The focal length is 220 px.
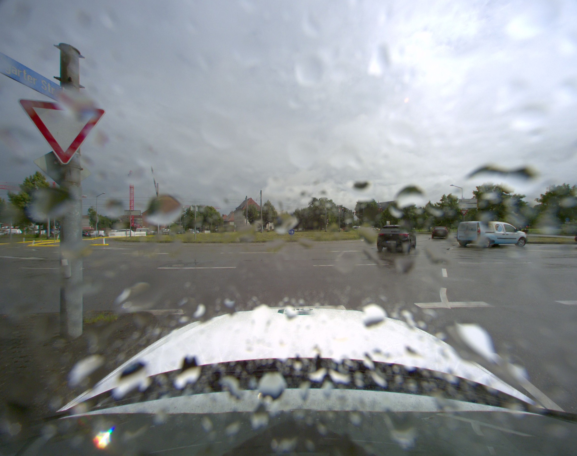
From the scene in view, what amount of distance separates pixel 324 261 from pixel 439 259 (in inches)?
213

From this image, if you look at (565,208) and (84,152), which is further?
(565,208)

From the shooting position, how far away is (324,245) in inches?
637

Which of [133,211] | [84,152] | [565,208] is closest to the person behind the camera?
[84,152]

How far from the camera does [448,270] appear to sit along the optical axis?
23.7ft

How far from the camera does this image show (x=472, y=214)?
42980mm

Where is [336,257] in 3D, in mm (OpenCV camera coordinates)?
(2095, 1483, 10427)

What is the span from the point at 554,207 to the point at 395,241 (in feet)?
230

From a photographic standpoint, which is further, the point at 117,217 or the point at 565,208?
the point at 565,208

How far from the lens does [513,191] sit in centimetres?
3716

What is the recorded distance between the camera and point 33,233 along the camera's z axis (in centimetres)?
4931

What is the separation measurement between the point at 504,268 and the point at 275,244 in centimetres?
1279

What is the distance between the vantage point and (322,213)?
77258 mm

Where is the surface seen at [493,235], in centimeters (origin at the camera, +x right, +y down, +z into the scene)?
(1367, 55, 1468)

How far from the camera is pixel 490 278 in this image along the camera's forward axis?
241 inches

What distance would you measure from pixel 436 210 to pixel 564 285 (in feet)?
171

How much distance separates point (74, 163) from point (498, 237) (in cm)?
2077

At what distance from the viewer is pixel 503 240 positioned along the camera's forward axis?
1488 centimetres

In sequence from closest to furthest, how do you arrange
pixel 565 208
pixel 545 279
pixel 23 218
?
pixel 545 279, pixel 23 218, pixel 565 208

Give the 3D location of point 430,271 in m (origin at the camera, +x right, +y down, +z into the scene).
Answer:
(4.57, 1.46, 7.14)

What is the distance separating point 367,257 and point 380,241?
105 inches

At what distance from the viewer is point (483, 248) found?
1386cm

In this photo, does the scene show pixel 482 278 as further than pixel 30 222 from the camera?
No
